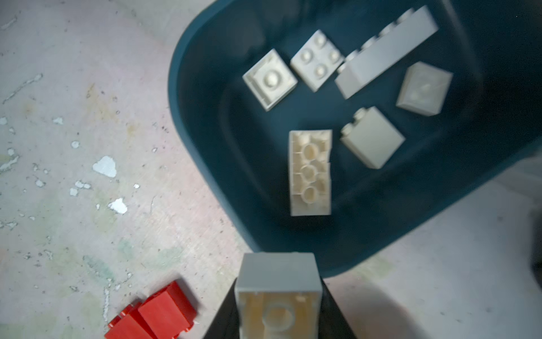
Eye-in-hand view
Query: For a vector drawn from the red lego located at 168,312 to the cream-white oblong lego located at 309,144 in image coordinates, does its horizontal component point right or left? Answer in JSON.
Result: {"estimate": "right"}
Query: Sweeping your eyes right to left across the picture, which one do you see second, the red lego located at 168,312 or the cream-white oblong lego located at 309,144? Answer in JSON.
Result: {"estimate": "the red lego"}
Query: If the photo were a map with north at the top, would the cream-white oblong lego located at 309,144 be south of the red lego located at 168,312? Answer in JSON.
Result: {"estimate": "no"}
